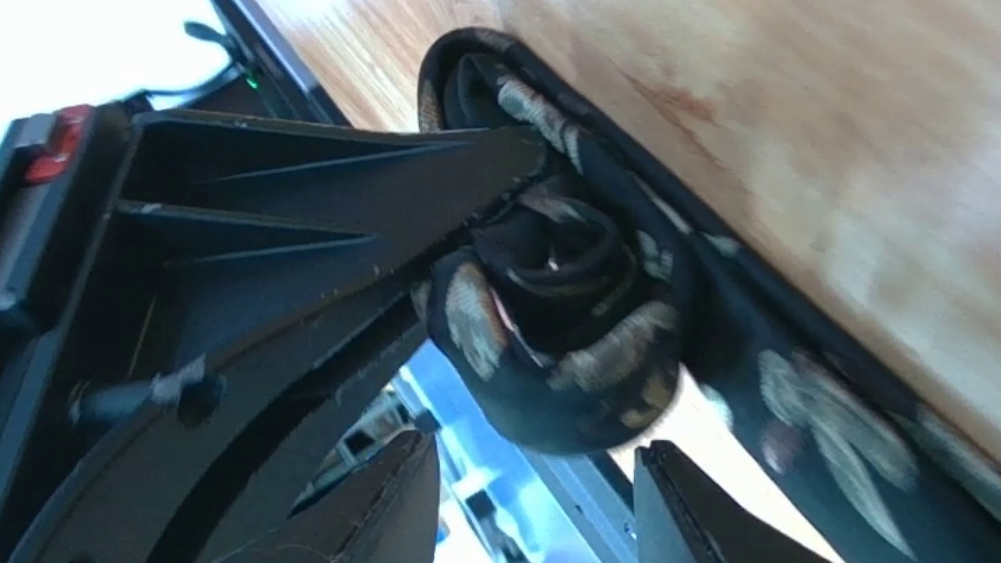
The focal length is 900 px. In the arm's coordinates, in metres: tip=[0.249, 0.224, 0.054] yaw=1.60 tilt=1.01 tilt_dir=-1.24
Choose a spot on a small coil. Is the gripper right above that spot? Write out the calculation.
Small coil: pixel (554, 316)
Where the gripper would land: (578, 417)
Offset right in the picture ≈ -0.016 m
Offset up in the picture ≈ 0.004 m
Picture right, in the arm's axes = (cos(yaw), sin(yaw)) = (cos(1.60), sin(1.60)) = (-0.029, 1.000)
Picture up, in the arm's axes = (-sin(yaw), cos(yaw)) = (-1.000, -0.029)
Move = offset right · picture right + offset up · picture up = -0.016 · (-0.029, 1.000) + 0.004 · (-1.000, -0.029) = (-0.004, -0.016) m
Goal = tip + move = (0.249, 0.224) + (-0.004, -0.016) = (0.245, 0.208) m
Distance to move = √((-0.004)² + (-0.016)²) = 0.016 m
Lined up (within 0.02 m)? 0.016 < 0.02, so yes
